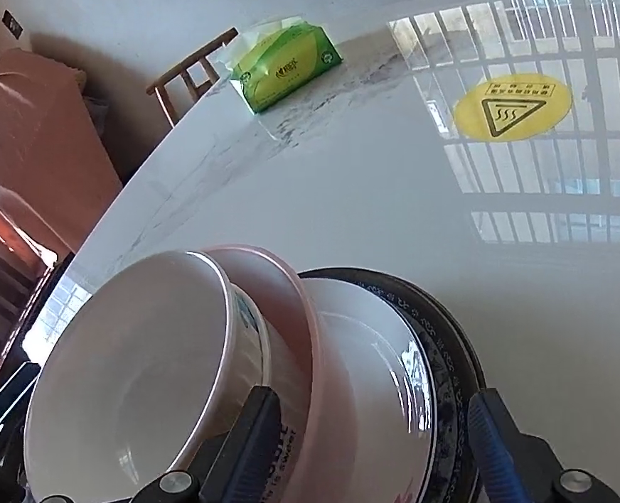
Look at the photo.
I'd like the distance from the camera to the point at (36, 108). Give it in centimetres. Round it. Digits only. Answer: 180
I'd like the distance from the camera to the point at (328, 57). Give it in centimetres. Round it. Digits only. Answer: 53
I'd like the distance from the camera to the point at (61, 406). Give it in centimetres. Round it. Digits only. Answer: 16
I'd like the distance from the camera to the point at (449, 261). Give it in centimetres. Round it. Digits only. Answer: 25
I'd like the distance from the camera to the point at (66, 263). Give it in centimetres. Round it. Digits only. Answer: 208
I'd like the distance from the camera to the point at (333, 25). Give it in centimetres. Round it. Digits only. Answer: 68
